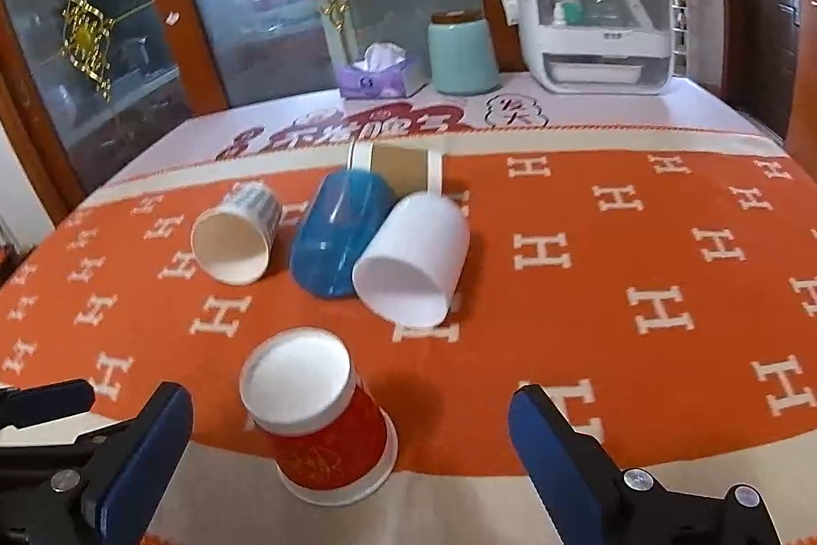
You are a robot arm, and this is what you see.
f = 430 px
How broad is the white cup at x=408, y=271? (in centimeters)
6.5 cm.
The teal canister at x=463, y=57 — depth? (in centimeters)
61.8 cm.
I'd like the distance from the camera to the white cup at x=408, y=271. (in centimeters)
27.4 cm.
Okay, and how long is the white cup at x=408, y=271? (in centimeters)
10.2 cm.
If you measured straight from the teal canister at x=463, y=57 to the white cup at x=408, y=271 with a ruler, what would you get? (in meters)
0.511 m.
